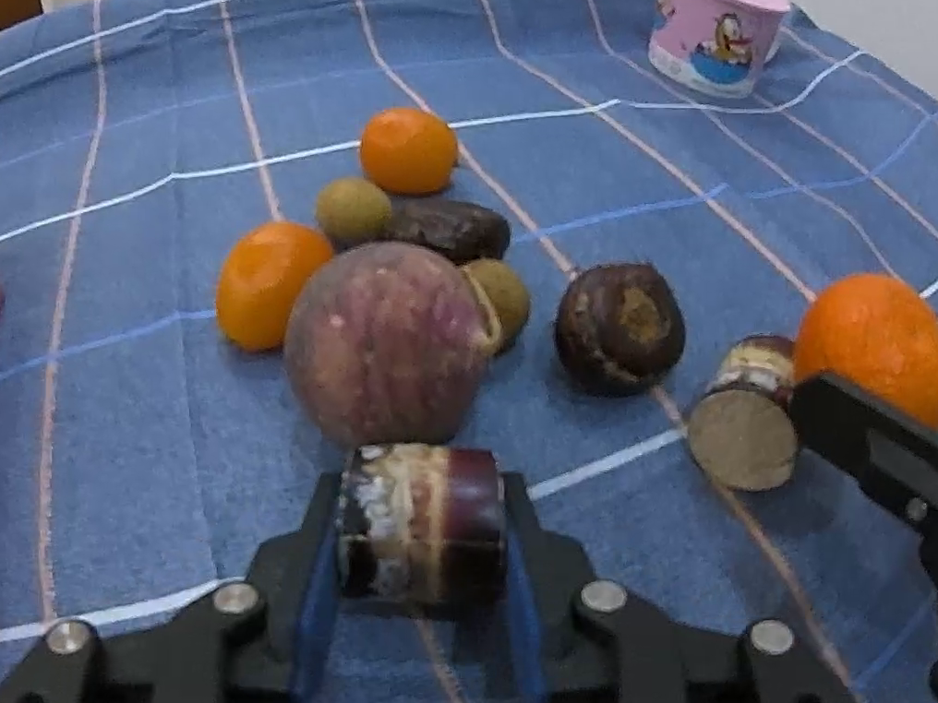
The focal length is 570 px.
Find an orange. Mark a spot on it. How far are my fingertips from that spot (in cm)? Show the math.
Where the fingertips would meet: at (418, 496), depth: about 13.1 cm
Orange: at (269, 266), depth: about 15.4 cm
Ahead = object depth - fingertip depth = 15.4 - 13.1 = 2.3 cm
Right of the fingertips: about -4.2 cm
Down from the fingertips: about -5.8 cm
Straight-line distance = sqrt(ahead^2 + right^2 + down^2) = sqrt(2.3^2 + (-4.2)^2 + (-5.8)^2) = 7.5 cm
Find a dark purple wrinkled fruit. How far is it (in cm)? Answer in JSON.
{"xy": [618, 328], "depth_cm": 14.5}
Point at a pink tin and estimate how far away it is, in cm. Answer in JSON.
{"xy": [715, 37], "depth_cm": 29.8}
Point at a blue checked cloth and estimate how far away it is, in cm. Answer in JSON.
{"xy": [110, 141], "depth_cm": 26.3}
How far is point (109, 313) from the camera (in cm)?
17.5
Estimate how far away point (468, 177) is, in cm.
23.2
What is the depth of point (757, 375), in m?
0.12
